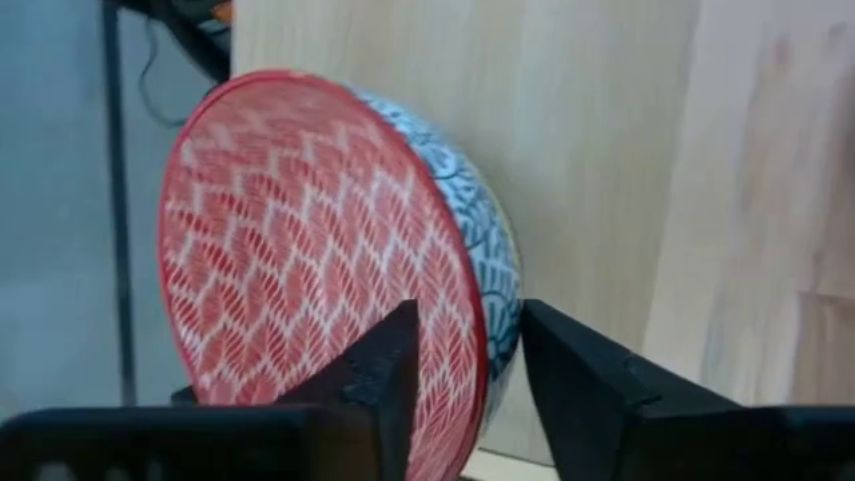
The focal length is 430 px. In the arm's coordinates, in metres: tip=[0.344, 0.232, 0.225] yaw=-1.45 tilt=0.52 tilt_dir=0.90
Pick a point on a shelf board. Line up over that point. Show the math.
Shelf board: at (587, 134)
Going straight down, the gripper lands at: (532, 288)
Offset right in the picture ≈ 0.025 m
Offset up in the picture ≈ 0.067 m
Picture right, in the arm's axes = (cos(yaw), sin(yaw)) = (cos(-1.45), sin(-1.45)) = (0.121, -0.993)
Picture up, in the arm's axes = (-sin(yaw), cos(yaw)) = (0.993, 0.121)
Move = offset right * picture right + offset up * picture up = 0.025 * (0.121, -0.993) + 0.067 * (0.993, 0.121) = (0.070, -0.017) m
New position = tip + move = (0.344, 0.232) + (0.070, -0.017) = (0.414, 0.215) m
Distance to move = sqrt(0.070^2 + (-0.017)^2) = 0.072 m
Lined up already (within 0.02 m)? 0.072 >= 0.02, so no
